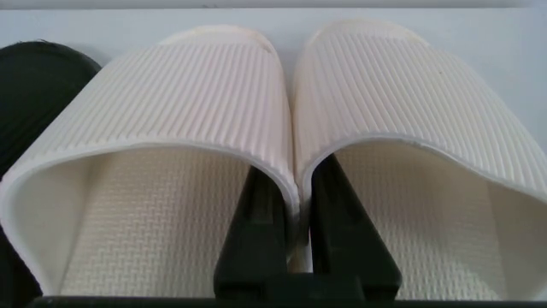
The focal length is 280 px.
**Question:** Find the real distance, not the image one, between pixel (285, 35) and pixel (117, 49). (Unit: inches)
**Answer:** 5.2 in

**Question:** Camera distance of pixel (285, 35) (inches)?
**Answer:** 8.6 in

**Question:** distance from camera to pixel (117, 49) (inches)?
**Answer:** 8.7 in

